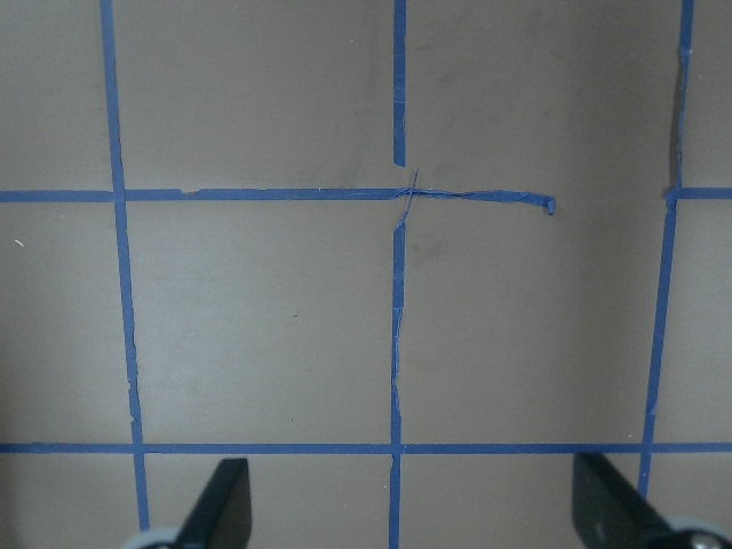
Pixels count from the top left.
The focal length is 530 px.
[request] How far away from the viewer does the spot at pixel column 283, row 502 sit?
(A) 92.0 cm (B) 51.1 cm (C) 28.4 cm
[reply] B
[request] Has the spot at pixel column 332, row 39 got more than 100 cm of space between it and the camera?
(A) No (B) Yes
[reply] A
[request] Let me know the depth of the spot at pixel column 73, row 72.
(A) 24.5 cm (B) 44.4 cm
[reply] B
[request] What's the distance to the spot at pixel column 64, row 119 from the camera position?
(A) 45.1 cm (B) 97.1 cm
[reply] A
